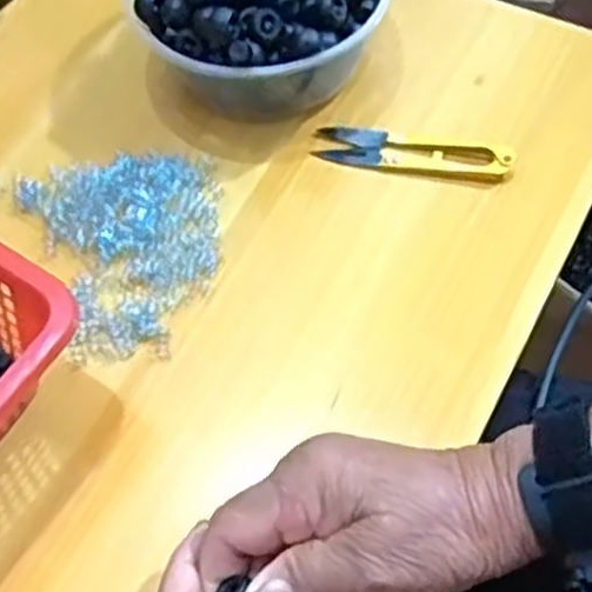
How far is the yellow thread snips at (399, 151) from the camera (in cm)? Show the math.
Endpoints: (316, 140), (513, 164)
Physical size ≈ 10.7 cm
Size in pixels = sqrt((513 - 316)^2 + (164 - 140)^2) = 198 px
Focal length ≈ 880 px
Distance = focal length * physical size / size in pixels = 880 * 10.7 / 198 = 47.6 cm
